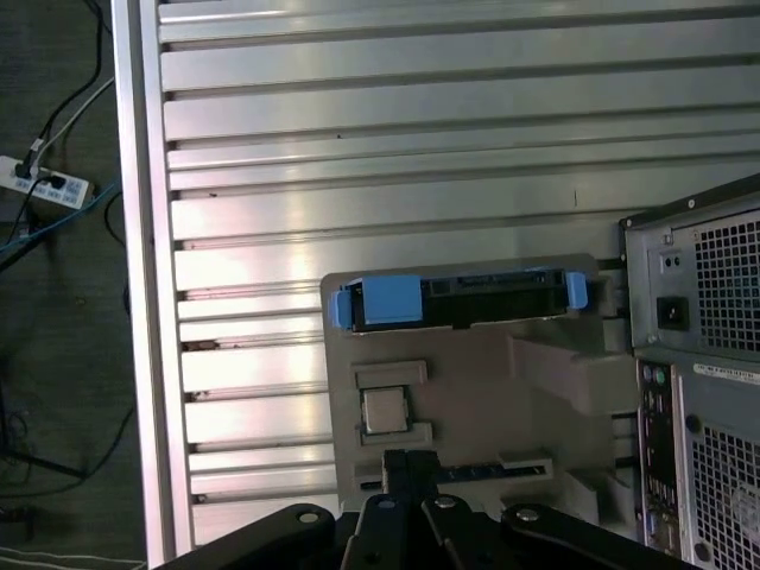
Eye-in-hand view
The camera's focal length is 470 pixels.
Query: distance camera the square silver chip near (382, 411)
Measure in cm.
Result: 35.3 centimetres.
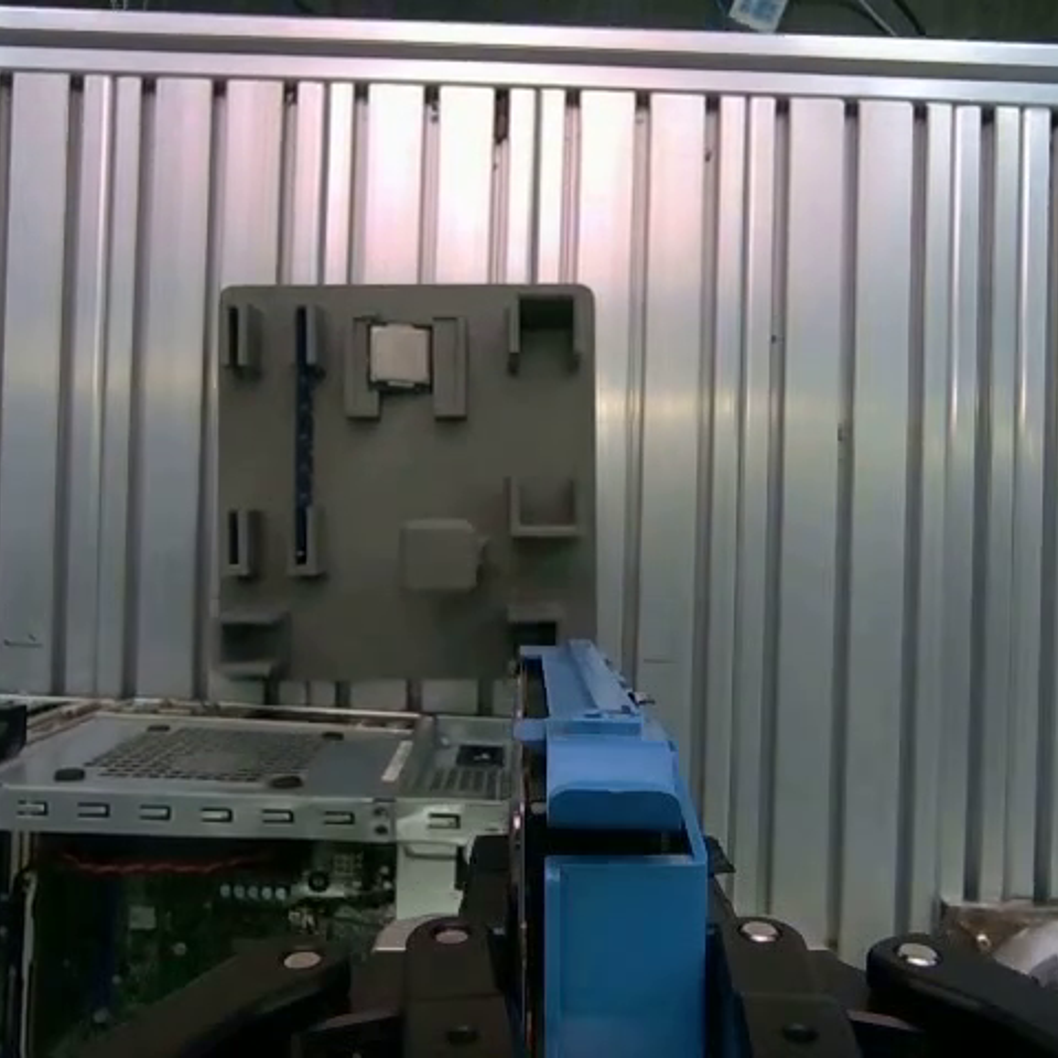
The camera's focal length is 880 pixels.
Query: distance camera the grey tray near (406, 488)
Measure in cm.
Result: 48.2 centimetres.
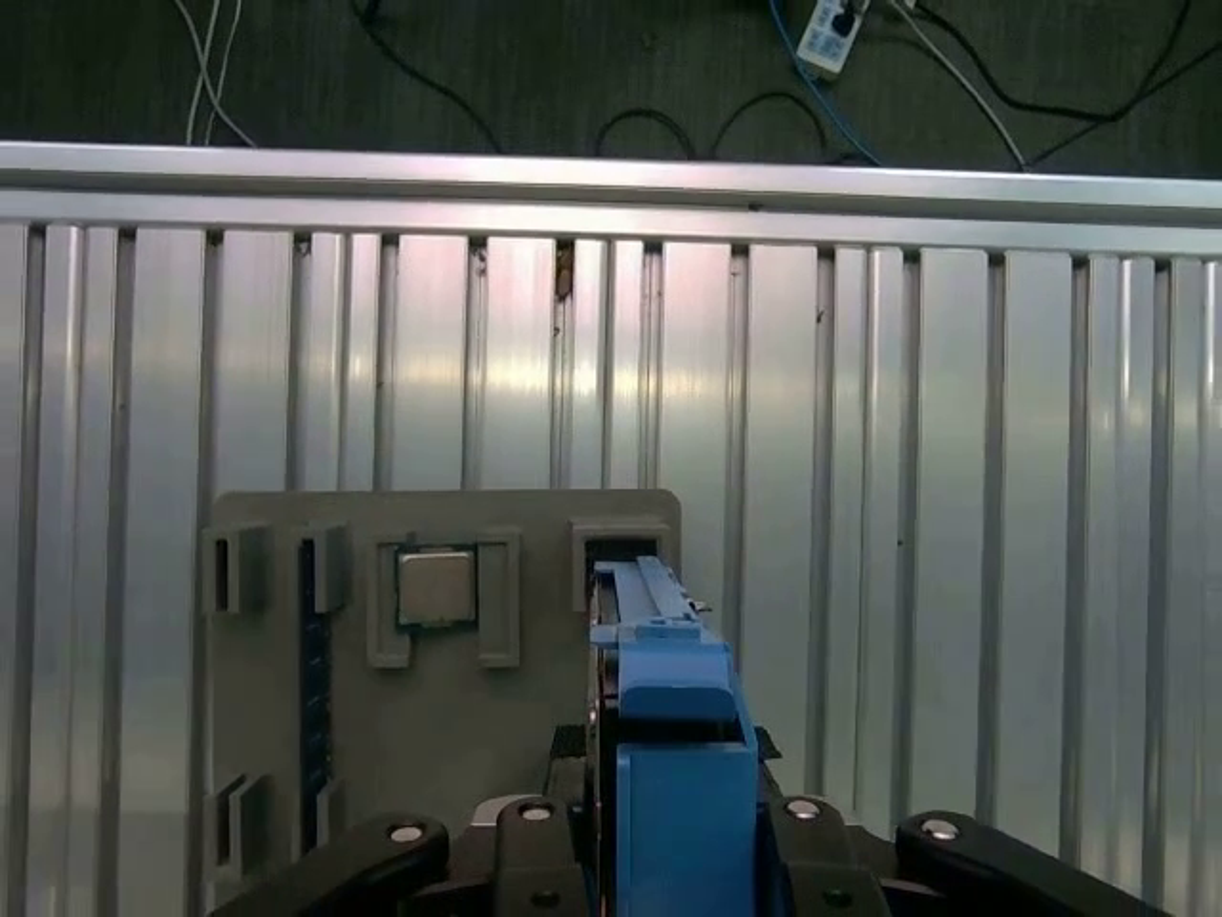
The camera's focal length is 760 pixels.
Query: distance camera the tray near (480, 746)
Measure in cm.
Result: 33.4 centimetres.
